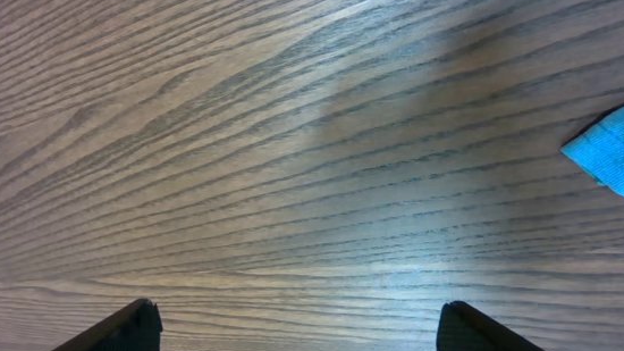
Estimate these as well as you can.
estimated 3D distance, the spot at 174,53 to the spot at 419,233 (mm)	150
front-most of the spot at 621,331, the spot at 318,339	spot at 621,331
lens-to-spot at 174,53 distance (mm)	183
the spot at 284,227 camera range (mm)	203
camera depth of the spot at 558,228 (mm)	160
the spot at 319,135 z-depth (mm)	176
